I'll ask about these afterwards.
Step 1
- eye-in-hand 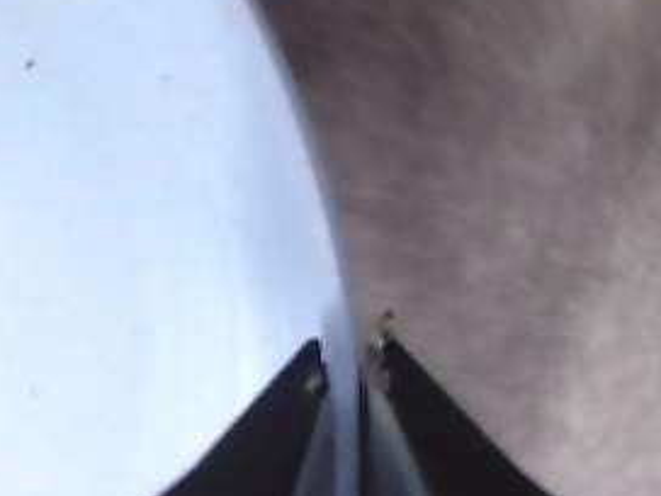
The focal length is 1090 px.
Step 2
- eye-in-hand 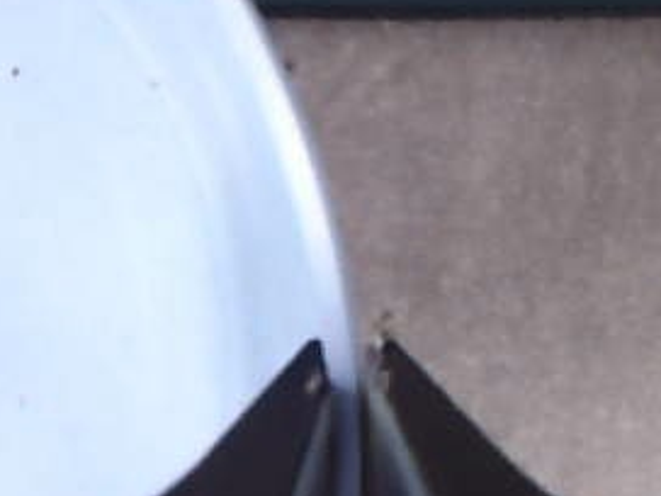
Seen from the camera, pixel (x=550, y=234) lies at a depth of 30.3 cm.
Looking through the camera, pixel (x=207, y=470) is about 9.8 cm away.
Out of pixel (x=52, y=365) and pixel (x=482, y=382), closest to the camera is pixel (x=52, y=365).
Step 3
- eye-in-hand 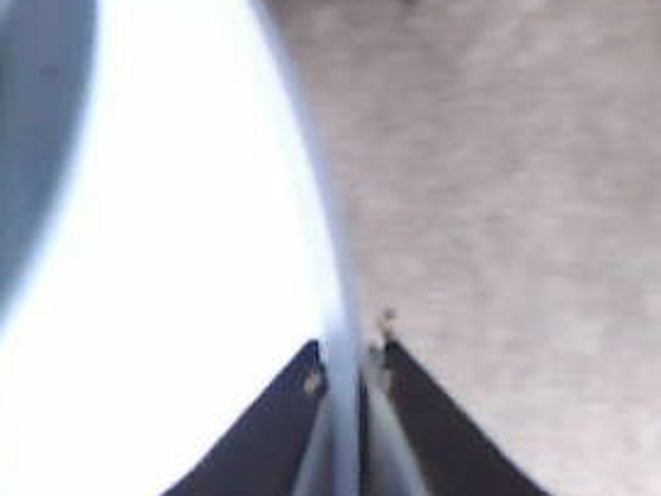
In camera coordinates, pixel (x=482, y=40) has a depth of 23.6 cm.
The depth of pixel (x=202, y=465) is 9.9 cm.
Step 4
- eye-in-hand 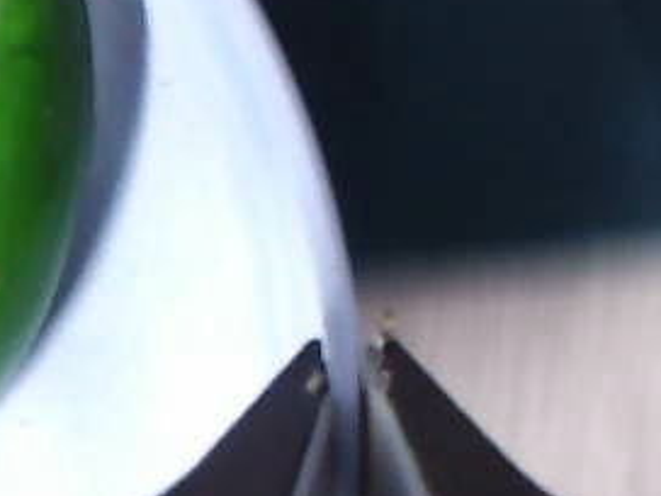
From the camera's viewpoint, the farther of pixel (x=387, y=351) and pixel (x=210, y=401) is pixel (x=210, y=401).
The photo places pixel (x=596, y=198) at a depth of 19.1 cm.
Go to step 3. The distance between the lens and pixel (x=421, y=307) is 24.8 cm.
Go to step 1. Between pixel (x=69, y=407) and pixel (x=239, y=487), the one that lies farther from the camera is pixel (x=69, y=407).
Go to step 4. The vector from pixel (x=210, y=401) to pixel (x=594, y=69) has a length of 8.9 cm.
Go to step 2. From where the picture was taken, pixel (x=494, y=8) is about 31.4 cm away.
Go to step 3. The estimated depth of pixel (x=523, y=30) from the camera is 23.1 cm.
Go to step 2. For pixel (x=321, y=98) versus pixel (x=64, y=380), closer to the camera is pixel (x=64, y=380).
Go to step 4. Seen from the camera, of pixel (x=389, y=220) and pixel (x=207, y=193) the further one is pixel (x=389, y=220).
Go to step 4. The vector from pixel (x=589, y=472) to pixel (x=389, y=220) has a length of 5.9 cm.
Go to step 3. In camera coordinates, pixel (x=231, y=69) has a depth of 13.7 cm.
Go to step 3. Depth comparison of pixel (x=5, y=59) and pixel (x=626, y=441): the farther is pixel (x=626, y=441).
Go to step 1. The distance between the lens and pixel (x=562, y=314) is 16.7 cm.
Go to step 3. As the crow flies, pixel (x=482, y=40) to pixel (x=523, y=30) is 1.0 cm.
